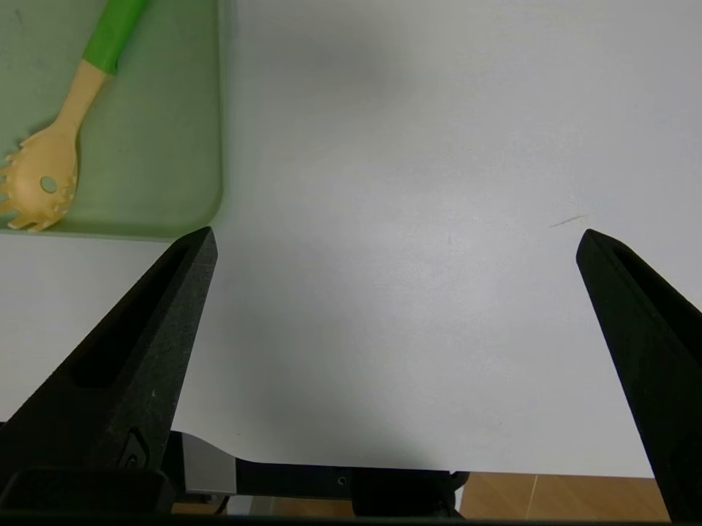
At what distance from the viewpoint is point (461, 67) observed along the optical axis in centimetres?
25.5

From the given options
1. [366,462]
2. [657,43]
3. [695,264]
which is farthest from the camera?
[366,462]

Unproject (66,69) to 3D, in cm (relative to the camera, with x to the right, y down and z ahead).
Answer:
(-15.3, -10.4, 25.5)

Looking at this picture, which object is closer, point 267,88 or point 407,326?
point 267,88

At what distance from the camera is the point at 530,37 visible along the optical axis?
0.251 m

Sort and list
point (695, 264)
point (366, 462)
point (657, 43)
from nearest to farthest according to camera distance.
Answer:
point (657, 43), point (695, 264), point (366, 462)

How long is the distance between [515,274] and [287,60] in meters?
0.182

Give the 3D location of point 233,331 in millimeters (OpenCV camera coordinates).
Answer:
(-75, 44, 305)

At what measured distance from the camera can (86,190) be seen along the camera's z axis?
275 mm

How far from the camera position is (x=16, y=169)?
0.262 metres

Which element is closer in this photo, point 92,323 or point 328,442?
point 92,323

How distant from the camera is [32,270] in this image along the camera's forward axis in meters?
0.292

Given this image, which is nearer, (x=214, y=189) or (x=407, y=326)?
(x=214, y=189)

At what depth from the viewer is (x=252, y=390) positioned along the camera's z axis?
31.9 centimetres

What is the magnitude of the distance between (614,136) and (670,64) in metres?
0.045

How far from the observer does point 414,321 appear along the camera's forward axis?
303 mm

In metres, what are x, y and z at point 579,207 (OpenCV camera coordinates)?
(0.135, -0.033, 0.279)

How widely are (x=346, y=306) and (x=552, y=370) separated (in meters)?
0.145

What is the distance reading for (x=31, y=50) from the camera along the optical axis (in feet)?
0.826

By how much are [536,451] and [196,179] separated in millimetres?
294

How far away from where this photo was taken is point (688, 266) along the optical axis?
0.955 feet

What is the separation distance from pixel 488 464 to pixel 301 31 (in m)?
0.308

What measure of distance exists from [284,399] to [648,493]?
4.971 ft
